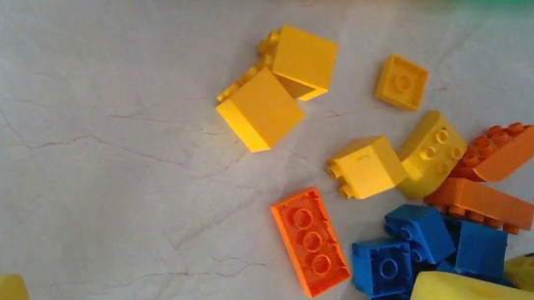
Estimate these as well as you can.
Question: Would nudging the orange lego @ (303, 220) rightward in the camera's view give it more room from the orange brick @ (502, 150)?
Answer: no

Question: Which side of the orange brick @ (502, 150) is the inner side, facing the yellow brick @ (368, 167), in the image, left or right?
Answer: left

